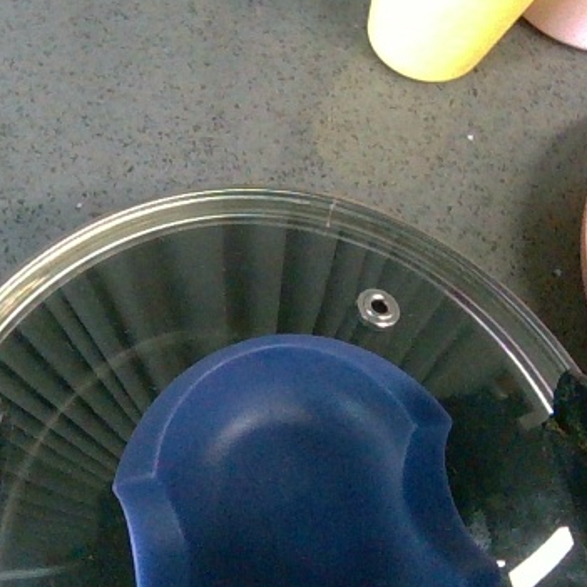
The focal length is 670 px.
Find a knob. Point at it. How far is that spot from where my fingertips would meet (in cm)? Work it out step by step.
Where the fingertips would meet: at (261, 381), depth: about 10.2 cm
Knob: at (305, 499), depth: about 10.4 cm
Ahead = object depth - fingertip depth = 10.4 - 10.2 = 0.2 cm
Right of the fingertips: about 0.7 cm
Down from the fingertips: about 1.9 cm
Total distance = sqrt(ahead^2 + right^2 + down^2) = sqrt(0.2^2 + 0.7^2 + 1.9^2) = 2.0 cm
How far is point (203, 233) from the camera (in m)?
0.179
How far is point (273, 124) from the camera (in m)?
0.303
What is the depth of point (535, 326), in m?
0.172
